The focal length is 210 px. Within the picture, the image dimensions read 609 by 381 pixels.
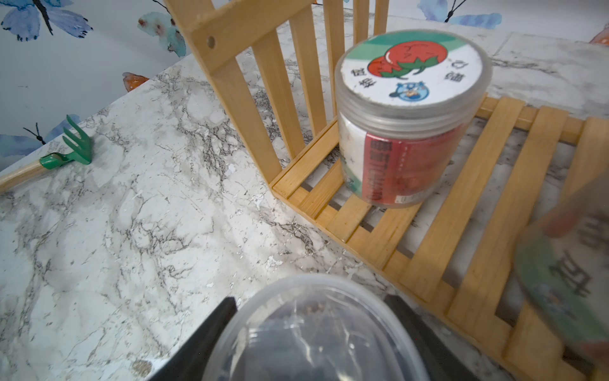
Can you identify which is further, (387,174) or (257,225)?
(257,225)

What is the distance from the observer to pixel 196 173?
265 mm

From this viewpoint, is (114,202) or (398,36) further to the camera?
(114,202)

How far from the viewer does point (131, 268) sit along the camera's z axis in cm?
21.0

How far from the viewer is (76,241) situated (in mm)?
241

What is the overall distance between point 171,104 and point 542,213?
1.596 feet

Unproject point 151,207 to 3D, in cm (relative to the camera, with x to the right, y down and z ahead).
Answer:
(-18.0, 2.0, 24.8)

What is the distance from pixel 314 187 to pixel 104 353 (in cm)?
21.5

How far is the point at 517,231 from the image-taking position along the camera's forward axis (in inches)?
5.76

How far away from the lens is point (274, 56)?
14.8 cm

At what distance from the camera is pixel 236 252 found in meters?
0.198

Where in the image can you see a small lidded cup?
(317, 333)

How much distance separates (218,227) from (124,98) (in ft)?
1.245

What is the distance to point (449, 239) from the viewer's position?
0.152 meters

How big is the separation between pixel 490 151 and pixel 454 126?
11.1cm

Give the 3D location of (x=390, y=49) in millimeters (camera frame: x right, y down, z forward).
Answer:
(53, -81, 133)

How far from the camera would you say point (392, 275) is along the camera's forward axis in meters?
0.148

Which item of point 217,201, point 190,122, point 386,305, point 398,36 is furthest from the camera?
point 190,122
